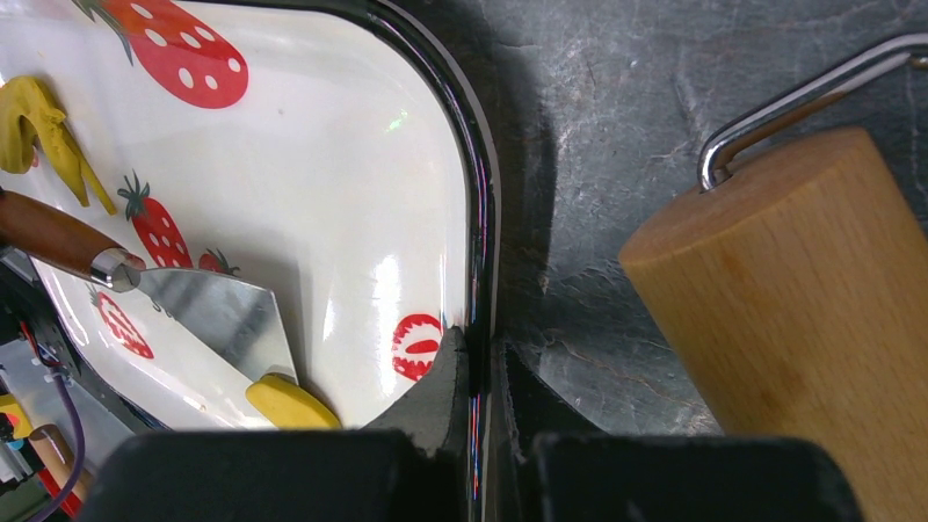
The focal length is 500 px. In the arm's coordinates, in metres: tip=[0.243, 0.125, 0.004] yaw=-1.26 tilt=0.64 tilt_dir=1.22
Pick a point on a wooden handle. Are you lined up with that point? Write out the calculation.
Wooden handle: pixel (42, 231)
Where the gripper would land if it went straight down: (487, 335)
Error right in the image ≈ -0.234 m
Error up in the image ≈ -0.008 m (measured parallel to the ground, though from here the point appears above the landing spot)
Image right, in the arm's axes = (cos(yaw), sin(yaw)) = (cos(-1.26), sin(-1.26)) = (0.306, -0.952)
Image up, in the arm's axes = (-sin(yaw), cos(yaw)) = (0.952, 0.306)
Move = error right * image right + error up * image up = -0.234 * (0.306, -0.952) + (-0.008) * (0.952, 0.306) = (-0.079, 0.220) m
Goal = tip + move = (0.243, 0.125) + (-0.079, 0.220) = (0.164, 0.345) m
Length of the move = sqrt((-0.079)^2 + 0.220^2) = 0.234 m
Lined up (within 0.02 m)? 0.234 >= 0.02, so no
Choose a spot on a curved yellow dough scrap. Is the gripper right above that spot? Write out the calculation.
Curved yellow dough scrap: pixel (31, 116)
Where the gripper would land if it went straight down: (487, 335)
Error right in the image ≈ -0.251 m
Error up in the image ≈ 0.041 m
Image right, in the arm's axes = (cos(yaw), sin(yaw)) = (cos(-1.26), sin(-1.26)) = (0.306, -0.952)
Image up, in the arm's axes = (-sin(yaw), cos(yaw)) = (0.952, 0.306)
Move = error right * image right + error up * image up = -0.251 * (0.306, -0.952) + 0.041 * (0.952, 0.306) = (-0.038, 0.251) m
Goal = tip + move = (0.243, 0.125) + (-0.038, 0.251) = (0.205, 0.376) m
Length of the move = sqrt((-0.038)^2 + 0.251^2) = 0.254 m
Lined up (within 0.02 m)? 0.254 >= 0.02, so no
